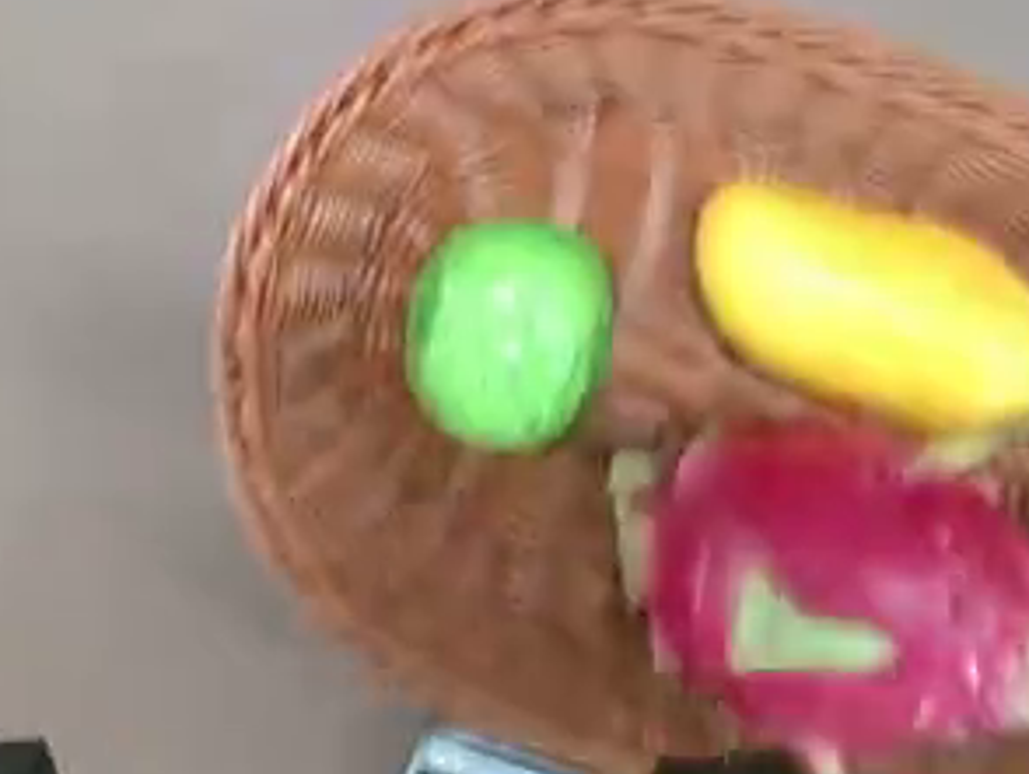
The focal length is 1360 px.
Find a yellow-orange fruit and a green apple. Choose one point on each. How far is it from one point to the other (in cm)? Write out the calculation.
Yellow-orange fruit: pixel (873, 302), depth ≈ 41.2 cm
Green apple: pixel (509, 330), depth ≈ 41.2 cm
Difference in the image plane ≈ 11.1 cm
Depth difference = 41.2 − 41.2 = 0.0 cm
Straight-line distance = √(difference in the image plane² + depth difference²) = √(11.1² + 0.0²) = 11.1 cm
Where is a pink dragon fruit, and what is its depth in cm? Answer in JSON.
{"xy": [866, 583], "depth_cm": 36.7}
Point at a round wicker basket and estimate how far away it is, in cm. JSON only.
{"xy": [372, 548], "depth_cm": 46.2}
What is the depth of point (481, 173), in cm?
47.4
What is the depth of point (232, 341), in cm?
42.7
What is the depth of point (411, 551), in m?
0.473
